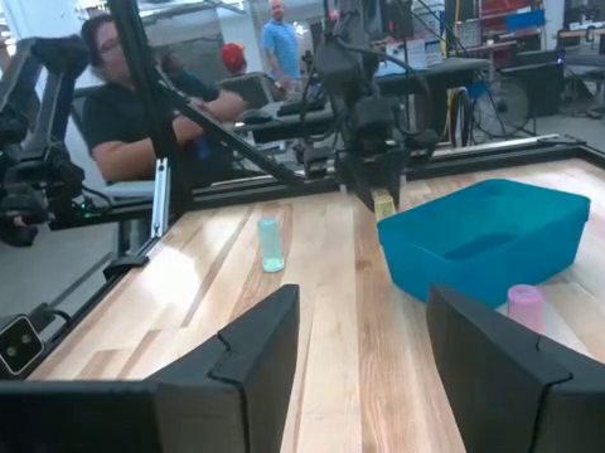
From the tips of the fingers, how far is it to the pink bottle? 8.5 inches
